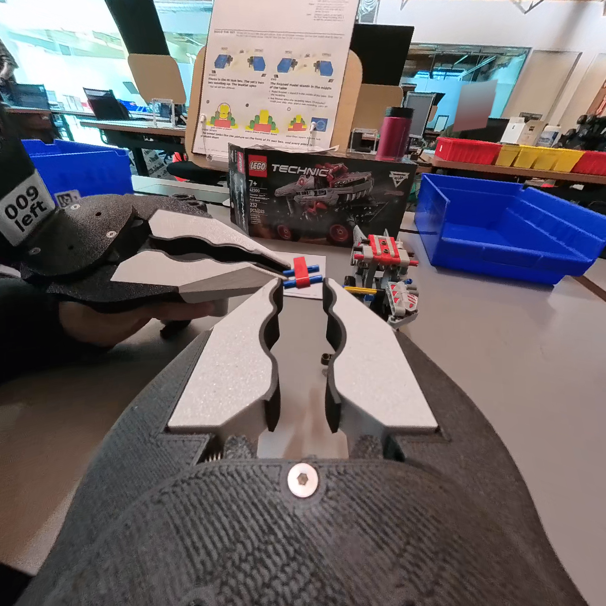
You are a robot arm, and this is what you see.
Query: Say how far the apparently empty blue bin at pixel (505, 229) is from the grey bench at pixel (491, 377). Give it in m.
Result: 0.48 m
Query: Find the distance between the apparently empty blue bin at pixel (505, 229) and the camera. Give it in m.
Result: 0.56 m
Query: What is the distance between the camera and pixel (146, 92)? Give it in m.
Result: 1.69 m
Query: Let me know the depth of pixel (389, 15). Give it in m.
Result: 4.94 m
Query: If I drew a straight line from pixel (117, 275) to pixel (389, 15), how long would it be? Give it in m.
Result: 7.56 m
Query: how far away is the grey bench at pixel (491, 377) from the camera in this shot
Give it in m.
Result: 0.24 m
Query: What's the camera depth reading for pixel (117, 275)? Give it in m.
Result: 0.15 m
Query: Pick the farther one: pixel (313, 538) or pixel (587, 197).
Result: pixel (587, 197)
